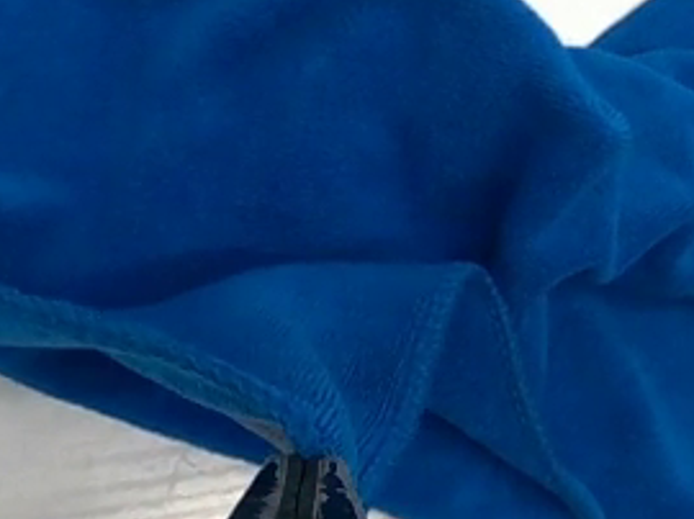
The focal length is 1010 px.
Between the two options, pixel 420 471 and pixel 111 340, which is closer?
pixel 111 340

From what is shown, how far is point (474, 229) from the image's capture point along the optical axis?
0.815 feet

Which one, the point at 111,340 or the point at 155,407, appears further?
the point at 155,407

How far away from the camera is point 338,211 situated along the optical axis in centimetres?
24.2

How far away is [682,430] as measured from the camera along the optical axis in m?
0.295

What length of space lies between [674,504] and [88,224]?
0.182 meters

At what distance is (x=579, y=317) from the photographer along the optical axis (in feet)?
0.888

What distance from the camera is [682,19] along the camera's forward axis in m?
0.305

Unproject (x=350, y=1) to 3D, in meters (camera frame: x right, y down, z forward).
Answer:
(0.001, -0.058, 0.230)

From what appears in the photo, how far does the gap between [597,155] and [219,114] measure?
86 millimetres

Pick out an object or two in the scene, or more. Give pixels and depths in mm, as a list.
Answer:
- blue towel (296, 116): 236 mm

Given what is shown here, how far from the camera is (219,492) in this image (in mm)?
241

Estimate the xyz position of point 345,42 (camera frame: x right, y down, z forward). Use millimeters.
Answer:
(0, -50, 233)

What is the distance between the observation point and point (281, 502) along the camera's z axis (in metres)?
0.120

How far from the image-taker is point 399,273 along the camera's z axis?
0.235m

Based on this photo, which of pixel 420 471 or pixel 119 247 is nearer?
pixel 119 247

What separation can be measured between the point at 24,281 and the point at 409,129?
0.095 meters
